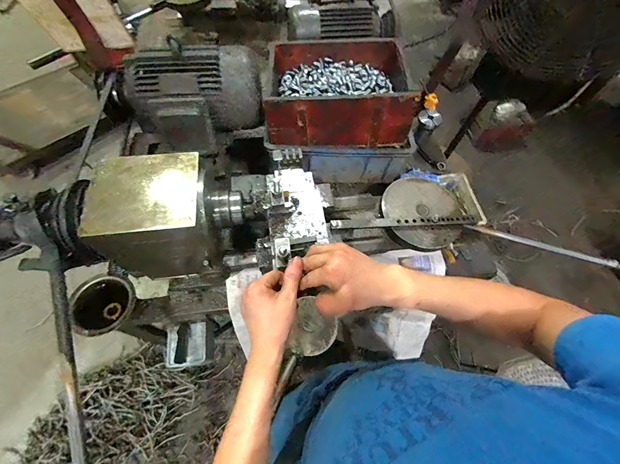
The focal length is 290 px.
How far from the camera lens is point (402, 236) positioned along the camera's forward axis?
0.652 metres

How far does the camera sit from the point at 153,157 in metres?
0.515

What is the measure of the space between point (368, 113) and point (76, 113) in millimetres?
2086

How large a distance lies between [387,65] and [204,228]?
66.7cm

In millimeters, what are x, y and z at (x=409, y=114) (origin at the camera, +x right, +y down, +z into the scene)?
(233, -275, 686)

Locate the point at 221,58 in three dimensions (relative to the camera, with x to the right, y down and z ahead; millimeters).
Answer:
(-205, -403, 678)

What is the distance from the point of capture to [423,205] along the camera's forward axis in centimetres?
68.7

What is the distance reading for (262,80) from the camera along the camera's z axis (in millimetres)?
690

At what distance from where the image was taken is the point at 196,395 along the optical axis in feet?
4.011

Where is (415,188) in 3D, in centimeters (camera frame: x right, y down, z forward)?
(25.6, -10.7, 71.1)

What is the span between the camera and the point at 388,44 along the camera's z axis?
2.521 feet

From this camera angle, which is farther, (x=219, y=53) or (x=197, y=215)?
(x=219, y=53)

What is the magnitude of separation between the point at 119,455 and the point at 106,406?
7.68 inches

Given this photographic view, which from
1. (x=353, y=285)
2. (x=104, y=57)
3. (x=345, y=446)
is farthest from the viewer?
(x=104, y=57)

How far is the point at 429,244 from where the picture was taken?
0.649m

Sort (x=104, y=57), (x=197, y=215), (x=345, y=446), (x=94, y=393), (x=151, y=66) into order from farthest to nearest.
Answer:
1. (x=94, y=393)
2. (x=104, y=57)
3. (x=151, y=66)
4. (x=197, y=215)
5. (x=345, y=446)

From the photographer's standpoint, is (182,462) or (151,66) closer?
(151,66)

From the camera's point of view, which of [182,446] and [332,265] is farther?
[182,446]

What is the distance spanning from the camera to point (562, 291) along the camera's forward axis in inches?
64.13

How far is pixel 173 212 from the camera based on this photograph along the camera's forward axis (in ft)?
1.542

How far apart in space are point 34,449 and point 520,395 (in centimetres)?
155.2

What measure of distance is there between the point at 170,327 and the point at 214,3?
3.943 feet

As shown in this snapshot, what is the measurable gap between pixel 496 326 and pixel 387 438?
0.196 metres
